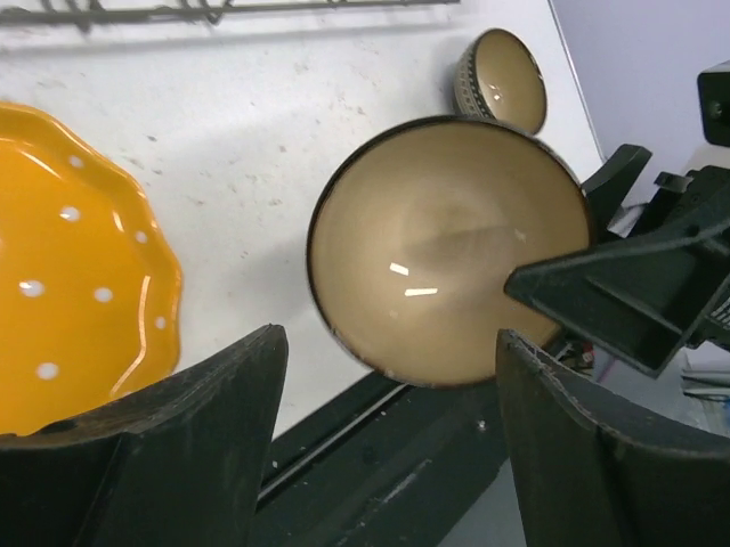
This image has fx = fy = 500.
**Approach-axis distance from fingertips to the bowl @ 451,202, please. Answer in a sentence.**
The approach-axis offset between the TCP and the bowl @ 451,202 is 10.2 cm.

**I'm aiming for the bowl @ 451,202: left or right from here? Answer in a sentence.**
Measured against the claw, the bowl @ 451,202 lies right.

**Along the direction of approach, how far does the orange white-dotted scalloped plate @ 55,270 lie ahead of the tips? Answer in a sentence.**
The approach depth from the fingertips to the orange white-dotted scalloped plate @ 55,270 is about 7.4 cm.

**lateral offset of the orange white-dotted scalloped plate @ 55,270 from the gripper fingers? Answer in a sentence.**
The off-center distance of the orange white-dotted scalloped plate @ 55,270 from the gripper centerline is 17.1 cm to the left.

